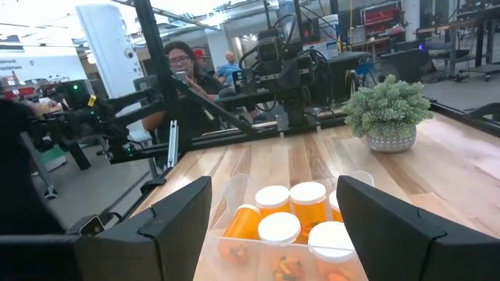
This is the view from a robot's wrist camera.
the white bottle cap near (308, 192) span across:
0.043 meters
